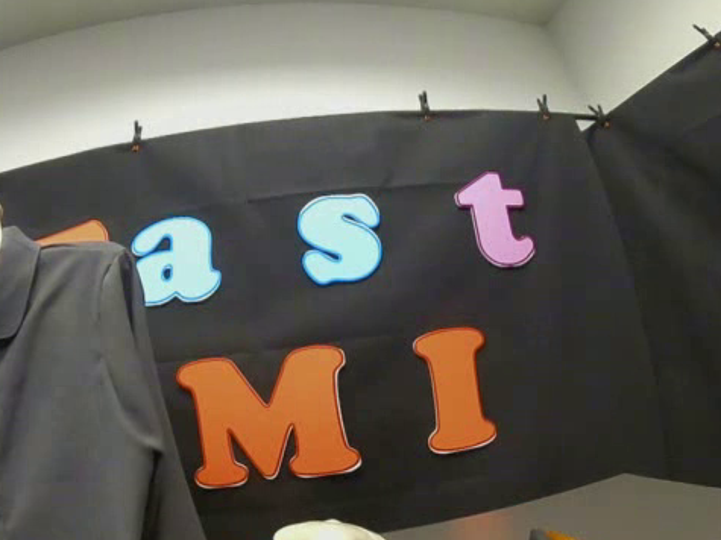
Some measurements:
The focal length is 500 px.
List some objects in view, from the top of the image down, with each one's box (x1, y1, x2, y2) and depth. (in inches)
- pink letter: [454, 171, 534, 268], 51.0 in
- light blue letter: [298, 194, 383, 285], 47.2 in
- light blue letter: [131, 217, 222, 306], 43.6 in
- orange letter: [413, 328, 496, 454], 45.2 in
- orange letter: [176, 346, 361, 488], 42.8 in

